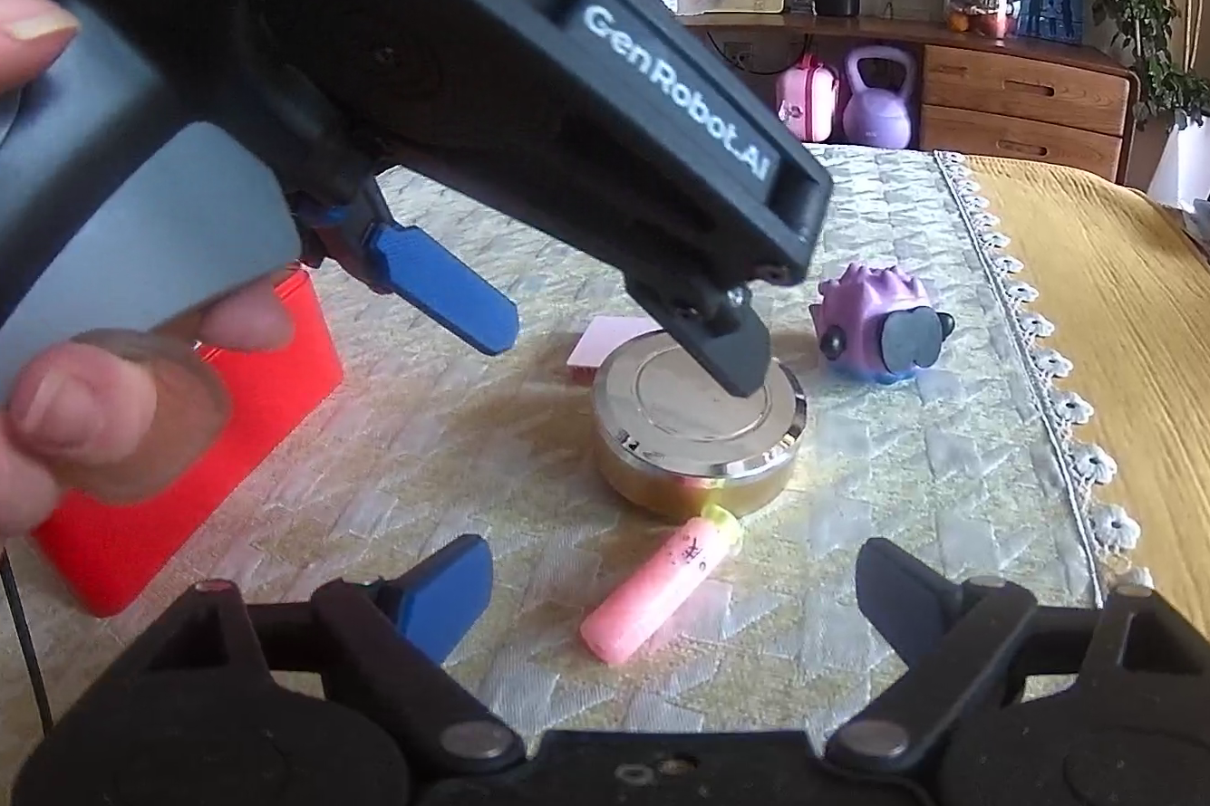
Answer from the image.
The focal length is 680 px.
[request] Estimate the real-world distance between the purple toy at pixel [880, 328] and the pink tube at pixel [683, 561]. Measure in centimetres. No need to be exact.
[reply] 12 cm.
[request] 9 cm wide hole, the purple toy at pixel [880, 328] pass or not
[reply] Yes.
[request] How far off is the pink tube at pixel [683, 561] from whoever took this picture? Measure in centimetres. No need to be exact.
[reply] 20 cm.
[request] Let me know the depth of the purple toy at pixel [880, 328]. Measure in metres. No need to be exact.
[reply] 0.26 m.
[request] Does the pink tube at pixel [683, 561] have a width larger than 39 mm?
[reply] No.
